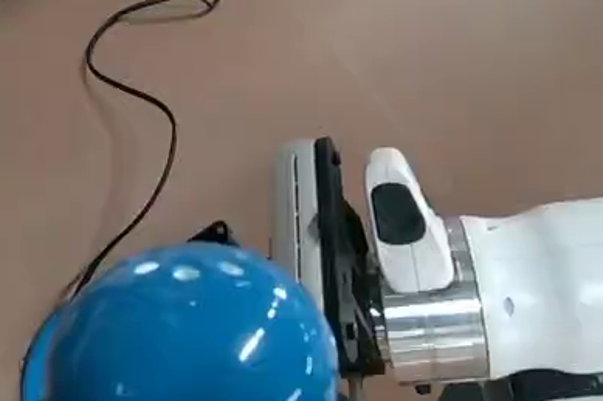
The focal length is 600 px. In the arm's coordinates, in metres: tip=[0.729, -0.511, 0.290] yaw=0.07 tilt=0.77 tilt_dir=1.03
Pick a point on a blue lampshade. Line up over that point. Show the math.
Blue lampshade: at (188, 386)
Going straight down, the gripper lands at: (212, 362)
Offset right in the image ≈ -0.025 m
Offset up in the image ≈ -0.013 m
Image right, in the arm's axes = (cos(yaw), sin(yaw)) = (cos(0.07), sin(0.07)) = (0.998, 0.070)
Image up, in the arm's axes = (-sin(yaw), cos(yaw)) = (-0.070, 0.998)
Move = offset right × image right + offset up × image up = -0.025 × (0.998, 0.070) + (-0.013) × (-0.070, 0.998) = (-0.024, -0.015) m
New position = tip + move = (0.729, -0.511) + (-0.024, -0.015) = (0.705, -0.526) m
Length of the move = √((-0.024)² + (-0.015)²) = 0.028 m
Lined up before the move (within 0.02 m)? 0.028 ≥ 0.02, so no
